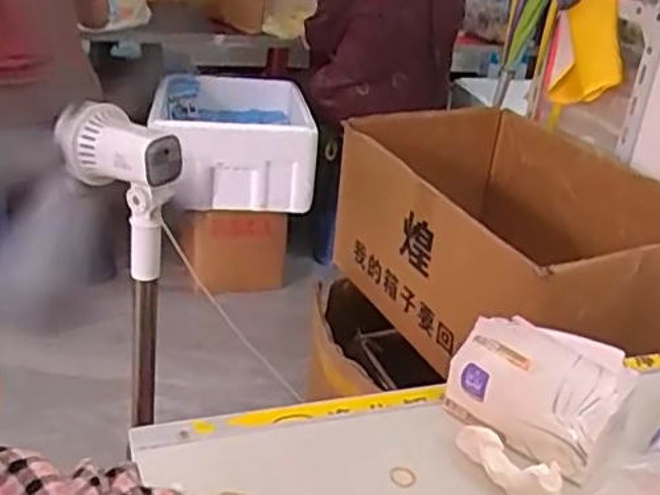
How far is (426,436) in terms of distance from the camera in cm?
58.6

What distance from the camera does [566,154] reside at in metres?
1.21

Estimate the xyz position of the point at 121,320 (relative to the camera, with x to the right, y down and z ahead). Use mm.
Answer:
(-479, 168, 1695)

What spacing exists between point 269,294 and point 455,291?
1.09 metres

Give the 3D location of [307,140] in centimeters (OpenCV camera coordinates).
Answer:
(-5.4, -25.5, 176.1)

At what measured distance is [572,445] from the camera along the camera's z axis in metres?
0.55

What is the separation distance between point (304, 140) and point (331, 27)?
35.3cm

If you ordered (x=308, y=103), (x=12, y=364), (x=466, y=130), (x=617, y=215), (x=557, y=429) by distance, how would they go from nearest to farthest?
1. (x=557, y=429)
2. (x=617, y=215)
3. (x=466, y=130)
4. (x=12, y=364)
5. (x=308, y=103)

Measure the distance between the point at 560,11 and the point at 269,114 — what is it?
1033mm

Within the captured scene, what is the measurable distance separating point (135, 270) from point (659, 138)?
2.740ft

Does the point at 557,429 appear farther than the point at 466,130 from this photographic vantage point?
No

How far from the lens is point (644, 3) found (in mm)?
1109

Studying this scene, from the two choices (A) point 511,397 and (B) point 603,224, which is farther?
(B) point 603,224

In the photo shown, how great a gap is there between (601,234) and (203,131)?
862 millimetres

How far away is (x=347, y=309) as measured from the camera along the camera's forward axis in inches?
48.24

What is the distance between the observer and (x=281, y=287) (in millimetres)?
2020

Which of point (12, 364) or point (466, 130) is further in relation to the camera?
point (12, 364)

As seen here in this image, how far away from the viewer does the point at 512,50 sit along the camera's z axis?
136.5cm

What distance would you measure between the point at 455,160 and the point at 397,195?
0.30 metres

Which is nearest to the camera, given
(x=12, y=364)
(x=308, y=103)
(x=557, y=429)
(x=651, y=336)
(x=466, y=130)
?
(x=557, y=429)

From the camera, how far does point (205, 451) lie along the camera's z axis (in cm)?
56.5

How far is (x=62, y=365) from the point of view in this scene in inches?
66.88

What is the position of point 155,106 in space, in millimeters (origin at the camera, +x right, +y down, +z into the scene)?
(-405, -327, 1715)
